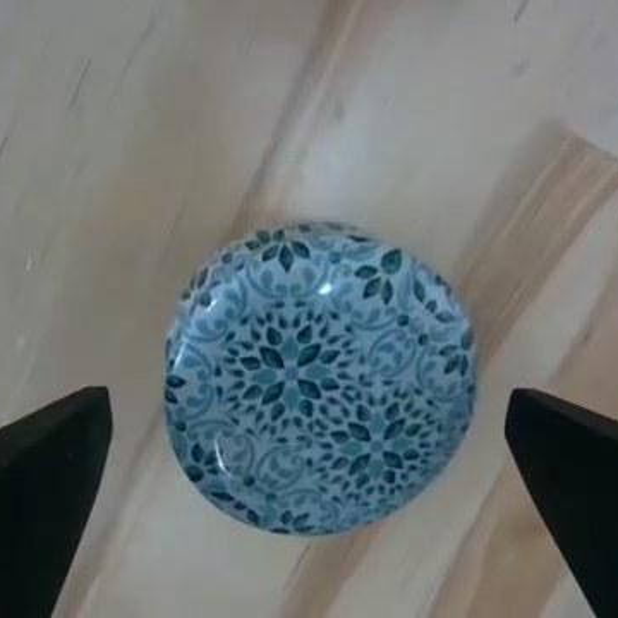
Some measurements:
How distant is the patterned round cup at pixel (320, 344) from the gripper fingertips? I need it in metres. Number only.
0.018
